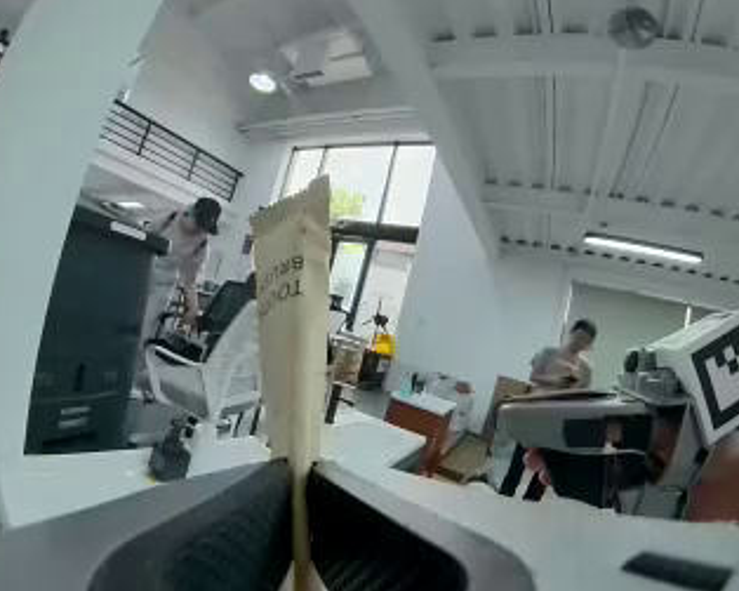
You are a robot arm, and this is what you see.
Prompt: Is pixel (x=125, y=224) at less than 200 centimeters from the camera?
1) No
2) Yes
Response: 2

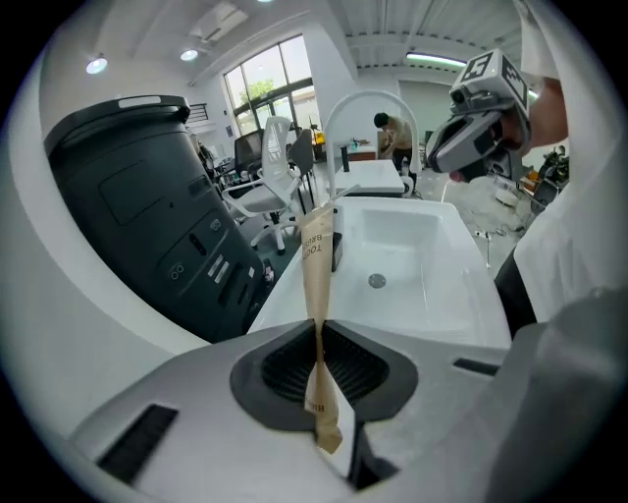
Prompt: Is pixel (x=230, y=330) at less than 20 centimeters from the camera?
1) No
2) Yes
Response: 1

